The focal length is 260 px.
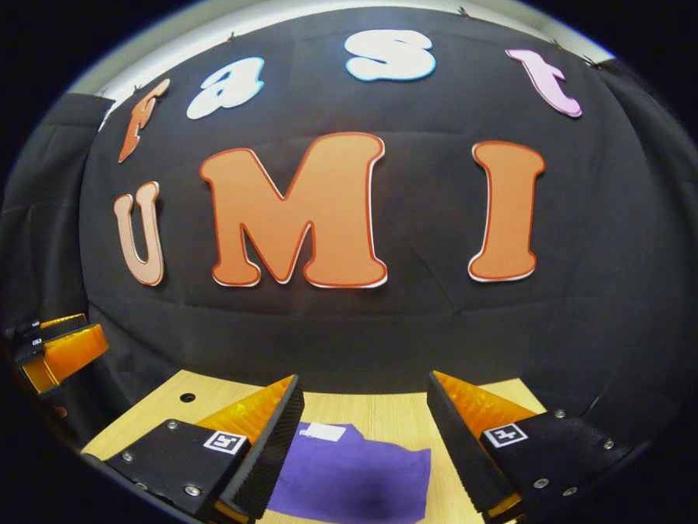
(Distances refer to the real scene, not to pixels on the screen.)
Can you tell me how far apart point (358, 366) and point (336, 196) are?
427mm

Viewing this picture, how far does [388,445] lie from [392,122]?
2.346 ft

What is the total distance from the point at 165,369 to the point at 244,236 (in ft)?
2.34

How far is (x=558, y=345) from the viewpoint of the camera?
0.47 metres

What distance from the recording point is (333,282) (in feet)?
1.51

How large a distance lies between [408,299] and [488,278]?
0.552ft

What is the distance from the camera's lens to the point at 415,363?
53.0 cm

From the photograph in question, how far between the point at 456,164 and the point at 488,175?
63 millimetres

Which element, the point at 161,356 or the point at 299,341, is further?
the point at 161,356

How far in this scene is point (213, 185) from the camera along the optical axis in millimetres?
419

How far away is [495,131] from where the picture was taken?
341mm

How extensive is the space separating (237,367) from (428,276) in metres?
0.57

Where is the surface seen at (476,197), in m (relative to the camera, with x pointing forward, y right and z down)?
(0.386, 0.222, -0.131)

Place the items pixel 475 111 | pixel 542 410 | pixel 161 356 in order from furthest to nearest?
pixel 161 356 > pixel 542 410 > pixel 475 111

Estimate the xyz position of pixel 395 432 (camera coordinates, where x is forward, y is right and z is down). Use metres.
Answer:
(0.439, 0.104, 0.440)

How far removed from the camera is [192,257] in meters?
0.48

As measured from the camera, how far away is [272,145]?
1.283ft

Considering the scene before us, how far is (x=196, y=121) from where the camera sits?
39.5 centimetres

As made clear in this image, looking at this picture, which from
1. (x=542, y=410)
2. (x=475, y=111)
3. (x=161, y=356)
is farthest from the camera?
(x=161, y=356)

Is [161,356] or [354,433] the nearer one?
[354,433]

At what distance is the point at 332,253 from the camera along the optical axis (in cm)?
44.1

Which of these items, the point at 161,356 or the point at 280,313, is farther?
the point at 161,356

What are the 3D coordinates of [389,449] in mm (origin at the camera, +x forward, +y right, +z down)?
(377, 81, 444)
